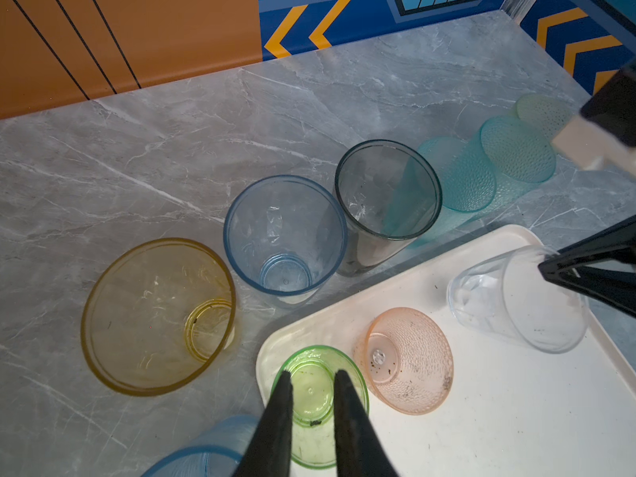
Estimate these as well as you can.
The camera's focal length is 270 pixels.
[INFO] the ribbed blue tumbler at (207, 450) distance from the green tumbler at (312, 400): 14.8cm
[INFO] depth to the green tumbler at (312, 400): 26.4cm
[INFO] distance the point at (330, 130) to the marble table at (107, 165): 30.0cm
